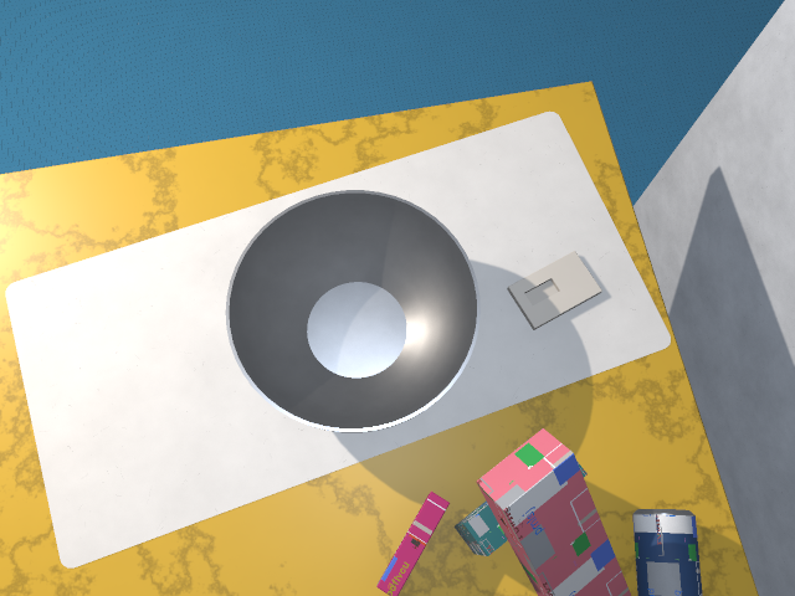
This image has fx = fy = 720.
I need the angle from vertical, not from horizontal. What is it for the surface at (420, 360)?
51°.
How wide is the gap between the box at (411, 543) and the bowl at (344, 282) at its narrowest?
66 millimetres.
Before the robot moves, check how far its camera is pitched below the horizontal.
71°.
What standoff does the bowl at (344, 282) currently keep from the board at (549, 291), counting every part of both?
69 millimetres.
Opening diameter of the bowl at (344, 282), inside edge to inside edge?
223 millimetres.
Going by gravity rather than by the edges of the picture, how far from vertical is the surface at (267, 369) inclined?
38°.
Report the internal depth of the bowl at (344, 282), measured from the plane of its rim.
80 millimetres.
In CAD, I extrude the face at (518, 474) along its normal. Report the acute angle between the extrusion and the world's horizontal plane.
49°.
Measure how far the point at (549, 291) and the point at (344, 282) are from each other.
211 millimetres.
